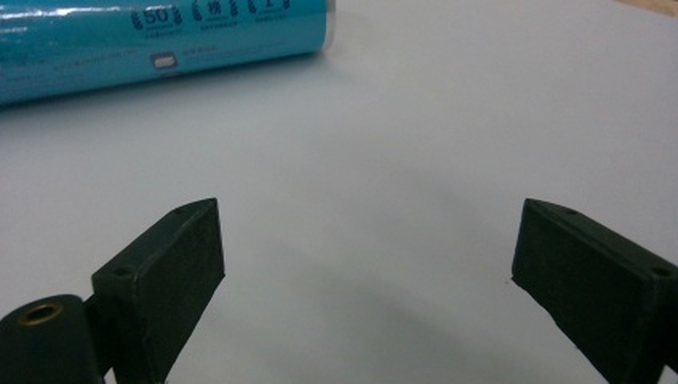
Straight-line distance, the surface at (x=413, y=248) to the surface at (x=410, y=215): 0.017 m.
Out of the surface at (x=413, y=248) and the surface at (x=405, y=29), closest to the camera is the surface at (x=413, y=248).
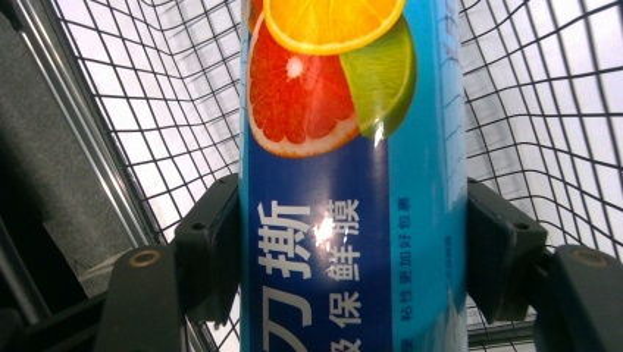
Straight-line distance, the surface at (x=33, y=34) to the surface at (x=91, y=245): 0.699 m.
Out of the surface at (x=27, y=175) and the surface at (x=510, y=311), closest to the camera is the surface at (x=510, y=311).
